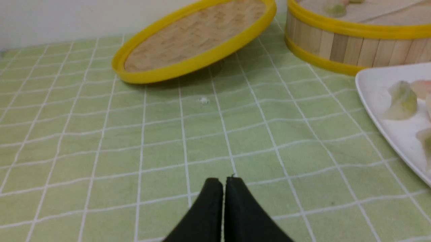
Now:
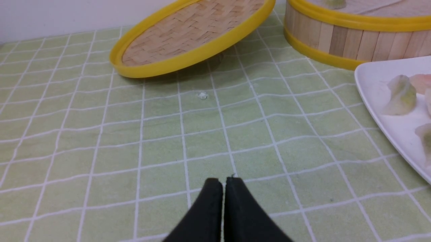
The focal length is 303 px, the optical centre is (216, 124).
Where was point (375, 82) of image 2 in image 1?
[375, 87]
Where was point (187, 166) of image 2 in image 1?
[187, 170]
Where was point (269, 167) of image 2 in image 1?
[270, 170]
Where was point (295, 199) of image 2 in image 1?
[296, 203]
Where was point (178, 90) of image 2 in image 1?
[180, 95]
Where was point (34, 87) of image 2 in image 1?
[37, 92]
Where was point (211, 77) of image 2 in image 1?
[212, 83]
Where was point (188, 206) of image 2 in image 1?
[189, 207]
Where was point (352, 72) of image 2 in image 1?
[353, 77]
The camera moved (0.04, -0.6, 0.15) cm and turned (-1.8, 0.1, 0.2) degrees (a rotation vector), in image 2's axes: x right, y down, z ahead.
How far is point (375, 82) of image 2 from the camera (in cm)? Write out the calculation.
In image 1: (375, 87)
Lens distortion: small
With the camera's turn undone = (375, 87) rotated by (1.8, -0.1, -0.2) degrees = (375, 77)
Shift in y = 77 - 82 = -5 px, too small to triangulate
Estimated depth ~ 36.2 cm
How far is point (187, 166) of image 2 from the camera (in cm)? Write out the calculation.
In image 1: (187, 170)
Lens distortion: small
With the camera's turn undone = (187, 170) rotated by (1.8, -0.1, -0.2) degrees = (187, 160)
Shift in y = 160 - 166 = -6 px, too small to triangulate
Estimated depth ~ 30.8 cm
